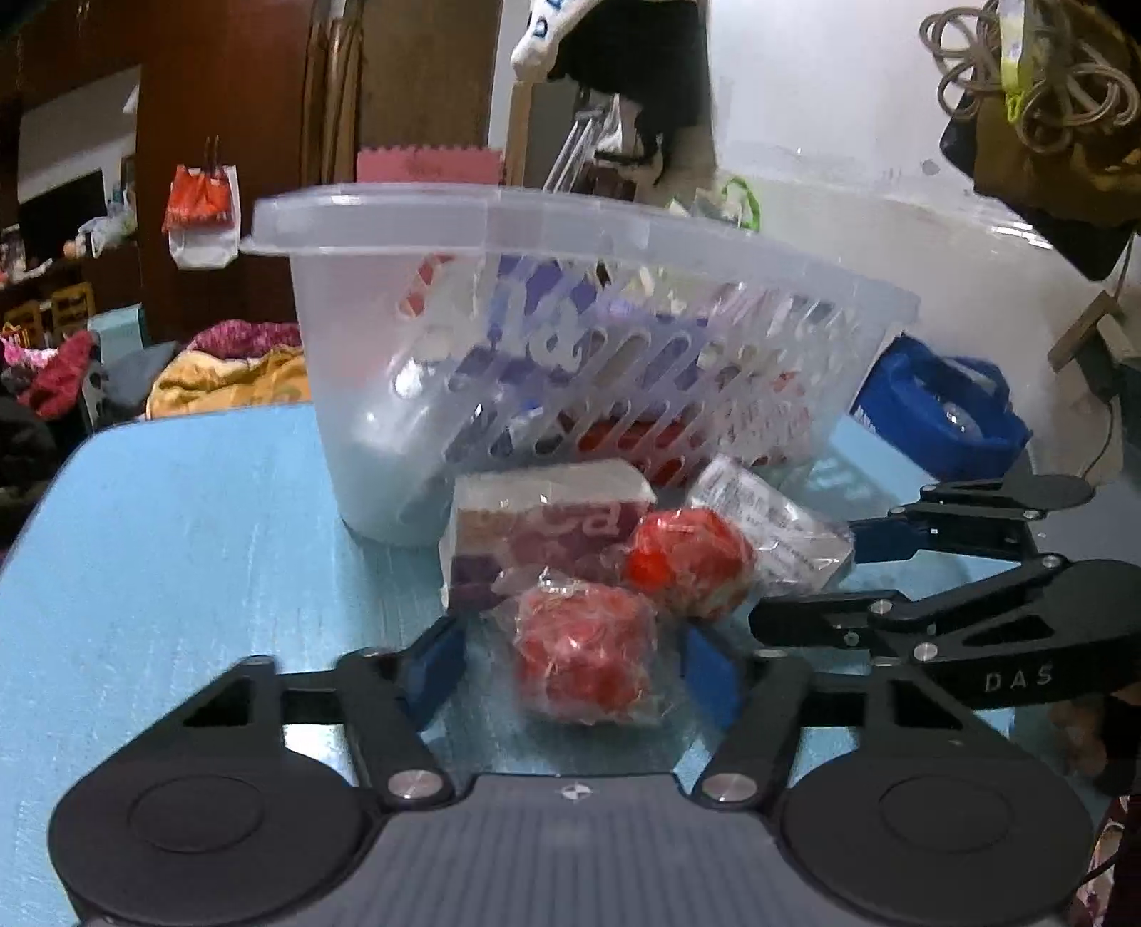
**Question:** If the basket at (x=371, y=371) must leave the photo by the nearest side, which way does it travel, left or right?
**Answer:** Left

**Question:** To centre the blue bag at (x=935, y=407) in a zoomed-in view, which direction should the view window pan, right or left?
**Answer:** Right

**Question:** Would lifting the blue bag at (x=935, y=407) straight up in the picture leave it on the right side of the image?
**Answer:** Yes

